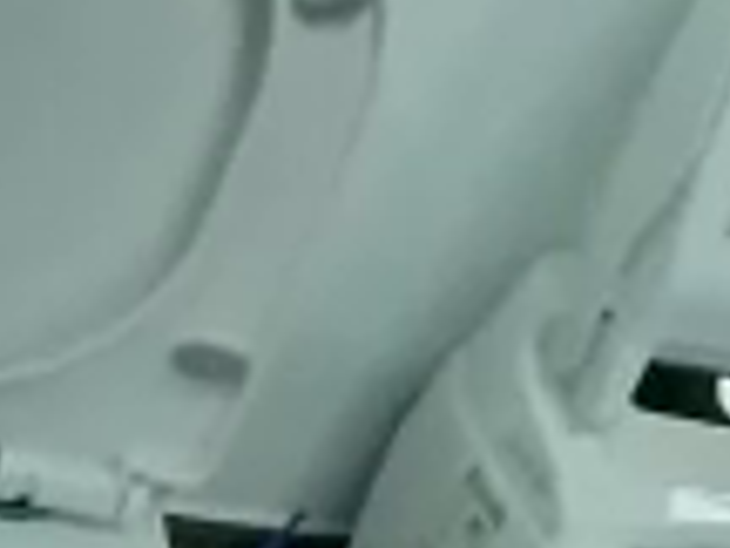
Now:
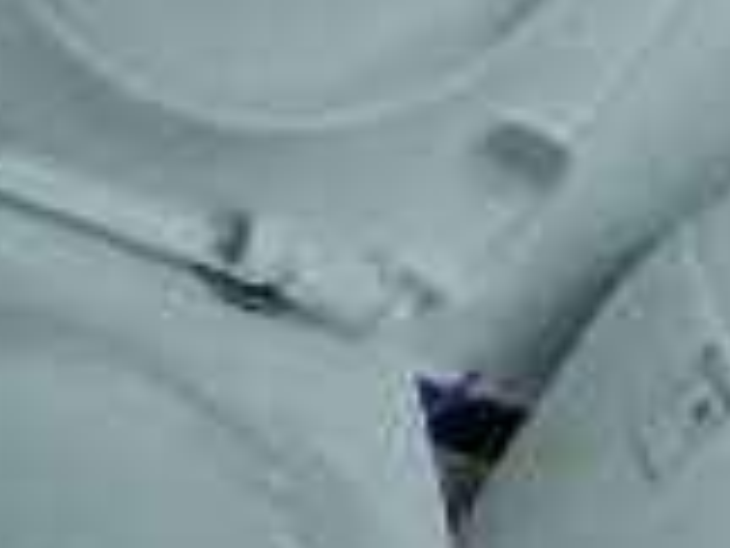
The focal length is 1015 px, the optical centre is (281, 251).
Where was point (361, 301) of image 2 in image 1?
[103, 497]
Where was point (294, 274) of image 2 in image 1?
[39, 485]
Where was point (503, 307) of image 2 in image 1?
[297, 458]
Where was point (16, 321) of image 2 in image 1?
out of view
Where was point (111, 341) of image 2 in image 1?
out of view
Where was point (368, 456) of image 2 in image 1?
out of view
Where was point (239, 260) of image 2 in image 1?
out of view
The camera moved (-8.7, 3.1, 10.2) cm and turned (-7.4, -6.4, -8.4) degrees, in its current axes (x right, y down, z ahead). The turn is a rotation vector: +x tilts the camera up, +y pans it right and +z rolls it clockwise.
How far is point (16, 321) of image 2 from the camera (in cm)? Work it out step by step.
Match in image 1: out of view, so can't triangulate
Depth ≈ 43.2 cm
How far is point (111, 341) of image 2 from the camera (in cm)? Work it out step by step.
Match in image 1: out of view, so can't triangulate
Depth ≈ 44.3 cm
